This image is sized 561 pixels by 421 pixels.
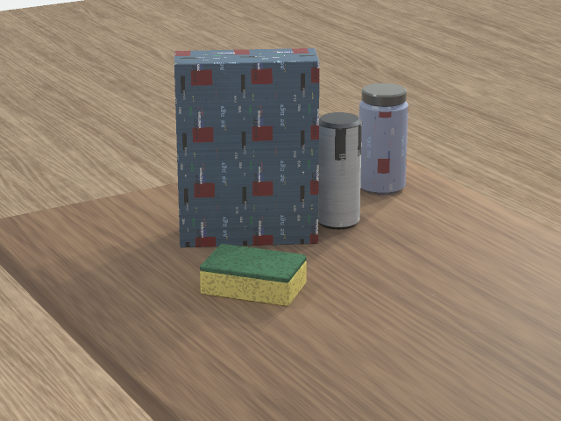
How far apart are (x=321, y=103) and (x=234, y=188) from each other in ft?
10.780

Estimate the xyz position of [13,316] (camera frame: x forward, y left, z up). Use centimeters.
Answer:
(328.9, 63.8, -25.2)

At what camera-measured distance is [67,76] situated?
203.53 inches

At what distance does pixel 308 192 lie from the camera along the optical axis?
159.6 cm

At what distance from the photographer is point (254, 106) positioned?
155.3 cm

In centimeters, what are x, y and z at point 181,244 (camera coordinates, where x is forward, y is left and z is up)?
(161.0, 11.5, -3.9)

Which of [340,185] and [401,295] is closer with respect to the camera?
[401,295]

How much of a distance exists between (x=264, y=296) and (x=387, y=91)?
0.388 metres

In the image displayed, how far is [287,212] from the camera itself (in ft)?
5.262

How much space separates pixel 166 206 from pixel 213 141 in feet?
0.641

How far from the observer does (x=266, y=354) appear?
1.364 m

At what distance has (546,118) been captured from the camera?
184.58 inches

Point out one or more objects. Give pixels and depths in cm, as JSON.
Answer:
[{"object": "can", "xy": [339, 170], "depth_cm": 163.0}, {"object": "box", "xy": [247, 146], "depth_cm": 157.0}]

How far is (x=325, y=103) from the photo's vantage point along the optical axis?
485.9 cm

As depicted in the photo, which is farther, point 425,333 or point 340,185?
point 340,185

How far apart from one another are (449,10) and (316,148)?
15.377 feet

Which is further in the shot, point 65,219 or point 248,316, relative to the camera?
point 65,219

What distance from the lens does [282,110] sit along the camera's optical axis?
1557mm
